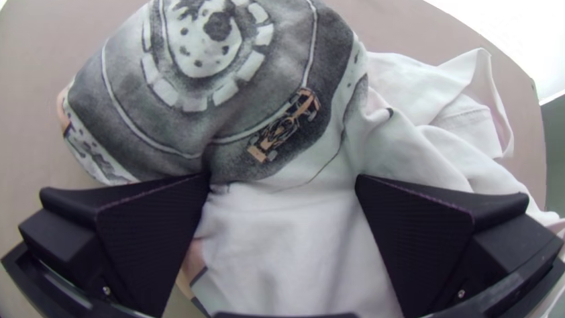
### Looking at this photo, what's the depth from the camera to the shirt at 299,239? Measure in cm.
9.3 cm

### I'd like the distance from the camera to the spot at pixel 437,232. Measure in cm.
5.4 cm

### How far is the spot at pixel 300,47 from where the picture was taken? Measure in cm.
8.7 cm

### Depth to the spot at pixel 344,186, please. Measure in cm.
10.8 cm

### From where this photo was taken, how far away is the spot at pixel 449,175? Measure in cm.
8.8 cm

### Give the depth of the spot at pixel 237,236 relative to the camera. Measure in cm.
9.3 cm

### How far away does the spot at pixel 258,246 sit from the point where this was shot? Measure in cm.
9.2 cm

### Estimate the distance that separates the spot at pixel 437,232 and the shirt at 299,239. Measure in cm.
5.5 cm

